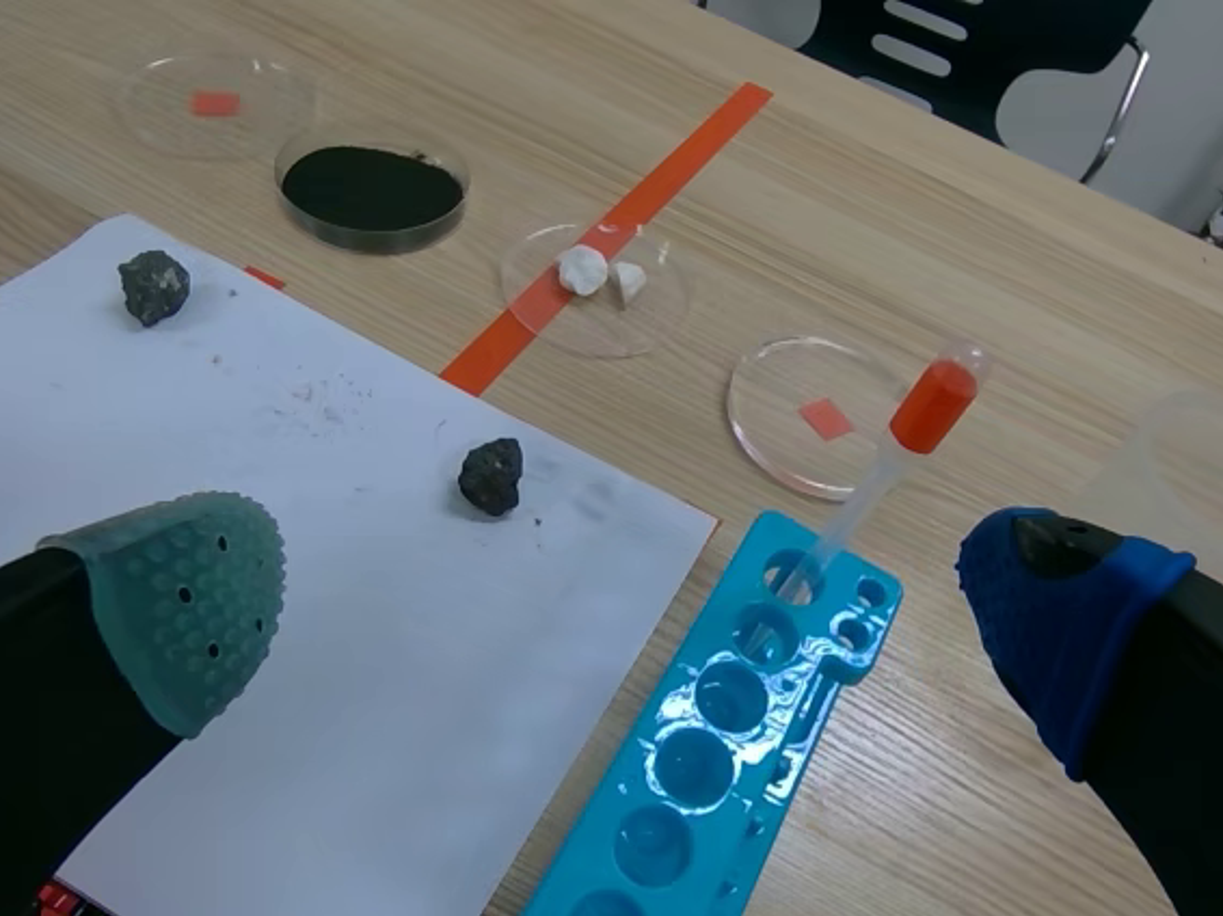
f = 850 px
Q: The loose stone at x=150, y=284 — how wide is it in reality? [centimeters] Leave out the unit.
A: 2.5
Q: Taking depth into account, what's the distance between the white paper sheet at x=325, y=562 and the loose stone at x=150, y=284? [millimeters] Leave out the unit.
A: 141
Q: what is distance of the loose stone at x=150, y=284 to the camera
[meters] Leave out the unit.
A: 0.332
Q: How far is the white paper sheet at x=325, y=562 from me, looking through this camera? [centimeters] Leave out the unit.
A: 30.2
